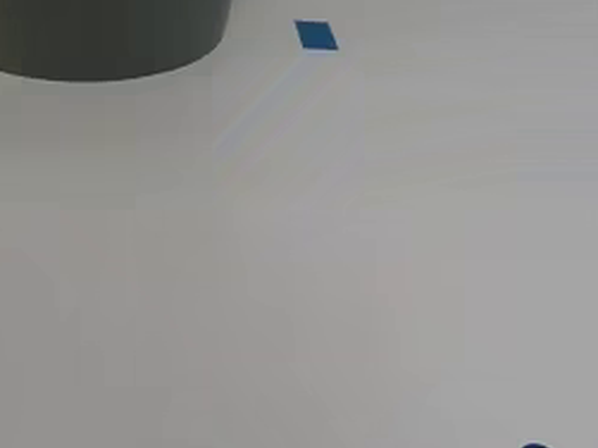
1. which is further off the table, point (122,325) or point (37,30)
point (37,30)
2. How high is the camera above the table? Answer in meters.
0.191
